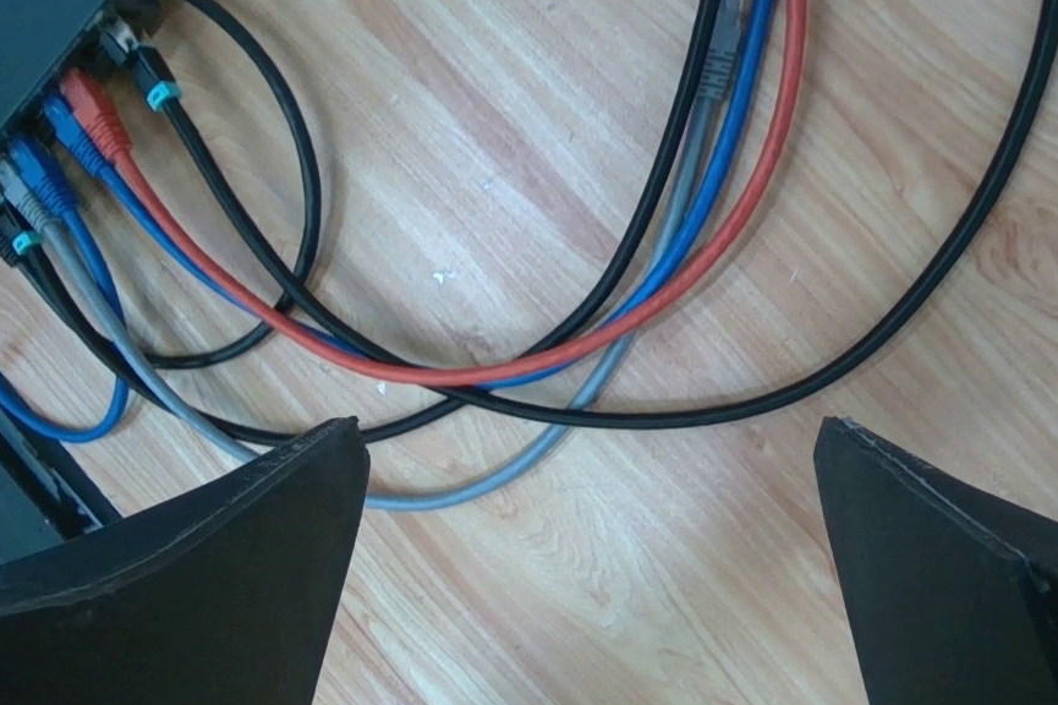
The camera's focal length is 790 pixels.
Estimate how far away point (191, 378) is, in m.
0.348
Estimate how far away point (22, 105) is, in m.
0.302
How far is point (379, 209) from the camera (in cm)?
30.3
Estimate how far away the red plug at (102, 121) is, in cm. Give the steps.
Physical size ~ 3.8 cm
Edge pixels: (70, 72), (125, 156)
Size in the image = sqrt((125 - 70)**2 + (156 - 72)**2) = 100 px
Distance from the camera = focal length * physical size / size in the image = 790 * 3.8 / 100 = 30.0 cm
